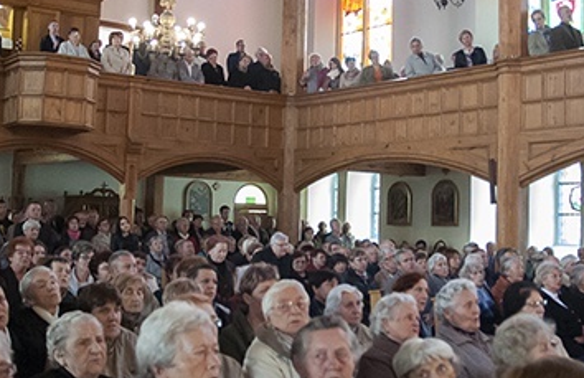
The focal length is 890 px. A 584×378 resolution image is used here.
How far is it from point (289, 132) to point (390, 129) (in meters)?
2.23

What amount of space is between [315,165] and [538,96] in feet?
14.2

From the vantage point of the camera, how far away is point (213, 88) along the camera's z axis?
14359 millimetres

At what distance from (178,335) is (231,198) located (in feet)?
52.5

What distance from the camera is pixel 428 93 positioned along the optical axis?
12.7m

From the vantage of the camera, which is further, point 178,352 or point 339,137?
point 339,137

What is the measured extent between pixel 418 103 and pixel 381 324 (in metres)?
8.98

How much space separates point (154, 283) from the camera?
6.92m

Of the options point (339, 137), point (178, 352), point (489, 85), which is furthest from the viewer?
point (339, 137)

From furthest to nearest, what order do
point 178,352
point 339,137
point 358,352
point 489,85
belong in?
point 339,137 → point 489,85 → point 358,352 → point 178,352

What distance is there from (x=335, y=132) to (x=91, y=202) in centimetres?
539

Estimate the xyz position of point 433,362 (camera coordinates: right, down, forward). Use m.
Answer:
(0.54, 0.66, 3.34)

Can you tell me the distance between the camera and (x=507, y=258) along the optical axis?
7.97 meters

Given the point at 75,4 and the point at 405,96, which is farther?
the point at 75,4

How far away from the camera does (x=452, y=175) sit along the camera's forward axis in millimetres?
16301

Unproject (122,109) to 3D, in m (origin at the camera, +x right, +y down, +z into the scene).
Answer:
(-2.55, -1.20, 13.74)

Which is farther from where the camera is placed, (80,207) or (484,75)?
(80,207)

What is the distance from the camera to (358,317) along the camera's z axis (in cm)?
486

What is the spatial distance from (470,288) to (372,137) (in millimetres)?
9027

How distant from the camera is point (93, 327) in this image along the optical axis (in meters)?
3.50

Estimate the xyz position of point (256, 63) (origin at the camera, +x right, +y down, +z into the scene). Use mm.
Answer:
(-581, -2091, 14932)

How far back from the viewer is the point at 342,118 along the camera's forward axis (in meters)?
14.0

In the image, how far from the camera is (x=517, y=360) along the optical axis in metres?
3.54
